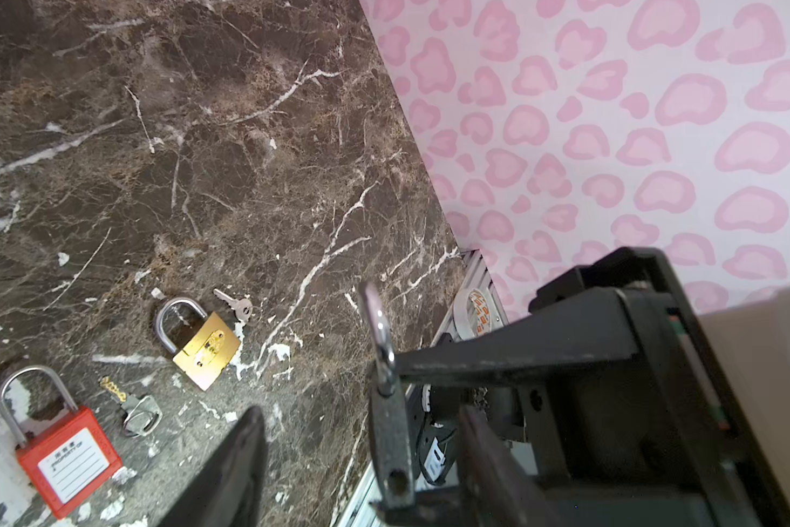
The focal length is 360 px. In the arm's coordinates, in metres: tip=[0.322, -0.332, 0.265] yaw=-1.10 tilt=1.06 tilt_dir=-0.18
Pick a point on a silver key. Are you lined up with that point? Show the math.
Silver key: at (138, 409)
Where the gripper would land if lowered vertically: (93, 374)
Offset right in the picture ~ 0.032 m
Offset up in the picture ~ -0.024 m
Picture right, in the arm's axes = (cos(yaw), sin(yaw)) = (cos(-1.10), sin(-1.10)) = (0.454, -0.891)
Picture up, in the arm's axes = (-sin(yaw), cos(yaw)) = (0.891, 0.454)
Move = offset right * picture right + offset up * picture up = 0.032 * (0.454, -0.891) + (-0.024) * (0.891, 0.454) = (-0.007, -0.039) m
Target = tip + move = (0.322, -0.332) + (-0.007, -0.039) = (0.315, -0.371) m
Distance to move = sqrt((-0.007)**2 + (-0.039)**2) = 0.040 m
Lined up (within 0.02 m)? 0.040 >= 0.02, so no
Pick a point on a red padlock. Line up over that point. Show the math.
Red padlock: at (65, 461)
Where the gripper would land if lowered vertically: (93, 374)
Offset right in the picture ~ -0.011 m
Offset up in the picture ~ -0.046 m
Picture right, in the arm's axes = (cos(yaw), sin(yaw)) = (cos(-1.10), sin(-1.10)) = (0.454, -0.891)
Picture up, in the arm's axes = (-sin(yaw), cos(yaw)) = (0.891, 0.454)
Move = offset right * picture right + offset up * picture up = -0.011 * (0.454, -0.891) + (-0.046) * (0.891, 0.454) = (-0.046, -0.011) m
Target = tip + move = (0.322, -0.332) + (-0.046, -0.011) = (0.276, -0.343) m
Distance to move = sqrt((-0.046)**2 + (-0.011)**2) = 0.047 m
Lined up to begin with (within 0.02 m)? 0.047 >= 0.02, so no
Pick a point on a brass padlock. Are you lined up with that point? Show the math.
Brass padlock: at (204, 346)
Where the gripper would land if lowered vertically: (93, 374)
Offset right in the picture ~ 0.070 m
Offset up in the picture ~ 0.017 m
Picture right, in the arm's axes = (cos(yaw), sin(yaw)) = (cos(-1.10), sin(-1.10)) = (0.454, -0.891)
Picture up, in the arm's axes = (-sin(yaw), cos(yaw)) = (0.891, 0.454)
Move = offset right * picture right + offset up * picture up = 0.070 * (0.454, -0.891) + 0.017 * (0.891, 0.454) = (0.047, -0.055) m
Target = tip + move = (0.322, -0.332) + (0.047, -0.055) = (0.369, -0.387) m
Distance to move = sqrt(0.047**2 + (-0.055)**2) = 0.072 m
Lined up (within 0.02 m)? 0.072 >= 0.02, so no
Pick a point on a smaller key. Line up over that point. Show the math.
Smaller key: at (238, 307)
Where the gripper would land if lowered vertically: (93, 374)
Offset right in the picture ~ 0.107 m
Offset up in the picture ~ 0.049 m
Picture right, in the arm's axes = (cos(yaw), sin(yaw)) = (cos(-1.10), sin(-1.10)) = (0.454, -0.891)
Picture up, in the arm's axes = (-sin(yaw), cos(yaw)) = (0.891, 0.454)
Move = offset right * picture right + offset up * picture up = 0.107 * (0.454, -0.891) + 0.049 * (0.891, 0.454) = (0.092, -0.073) m
Target = tip + move = (0.322, -0.332) + (0.092, -0.073) = (0.414, -0.405) m
Distance to move = sqrt(0.092**2 + (-0.073)**2) = 0.117 m
Lined up to begin with (within 0.02 m)? 0.117 >= 0.02, so no
